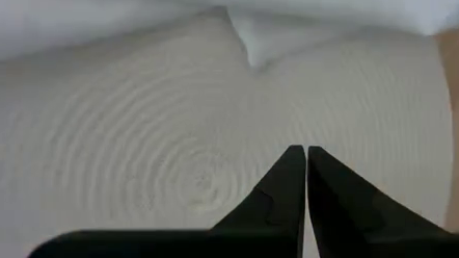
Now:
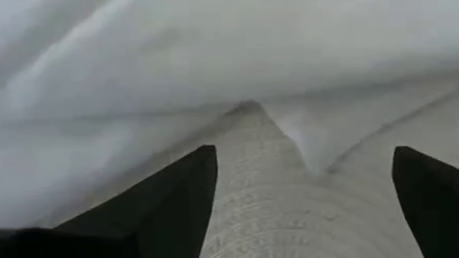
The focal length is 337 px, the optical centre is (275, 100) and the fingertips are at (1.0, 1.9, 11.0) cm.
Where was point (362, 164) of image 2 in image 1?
[281, 71]
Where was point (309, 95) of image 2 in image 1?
[260, 14]
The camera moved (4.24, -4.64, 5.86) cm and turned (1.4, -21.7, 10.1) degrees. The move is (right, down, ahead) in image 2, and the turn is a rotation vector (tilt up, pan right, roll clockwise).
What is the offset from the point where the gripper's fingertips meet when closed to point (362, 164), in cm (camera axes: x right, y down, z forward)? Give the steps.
In image 1: (281, 71)
Lens distortion: small
Corrected for the turn = (281, 71) rotated by (-1.4, 21.7, -10.1) degrees = (410, 65)
Parallax in y = 65 − 164 = -99 px
Pixels from centre = 65 − 100 = -35 px
Depth = (focal length × move down − pixels from centre × move ahead) ÷ parallax = (337 × (-4.64) − (-35) × 5.86) ÷ (-99) = (-1563.68 − (-205.1)) ÷ (-99) = -1358.58 ÷ (-99) = 13.7 cm
Right of the camera = (x − centre x) × depth ÷ focal length = (362 − 275) × 13.7 ÷ 337 = 3.5 cm
Down from the camera = (y − centre y) × depth ÷ focal length = (164 − 100) × 13.7 ÷ 337 = 2.6 cm
Offset = (right, down, depth) − fingertips = (3.5, 2.6, 13.7) − (1.0, 1.9, 11.0) = (2.5, 0.7, 2.7) cm
Between the fingers? no
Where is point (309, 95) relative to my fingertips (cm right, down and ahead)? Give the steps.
In image 1: (260, 14)
Lens distortion: small
Corrected for the turn = (260, 14) rotated by (-1.4, 21.7, -10.1) degrees = (376, 11)
Parallax in y = 11 − 95 = -84 px
Pixels from centre = 11 − 100 = -89 px
Depth = (focal length × move down − pixels from centre × move ahead) ÷ parallax = (337 × (-4.64) − (-89) × 5.86) ÷ (-84) = (-1563.68 − (-521.54)) ÷ (-84) = -1042.14 ÷ (-84) = 12.4 cm
Right of the camera = (x − centre x) × depth ÷ focal length = (309 − 275) × 12.4 ÷ 337 = 1.3 cm
Down from the camera = (y − centre y) × depth ÷ focal length = (95 − 100) × 12.4 ÷ 337 = -0.2 cm
Offset = (right, down, depth) − fingertips = (1.3, -0.2, 12.4) − (1.0, 1.9, 11.0) = (0.3, -2.1, 1.4) cm
Between the fingers? no
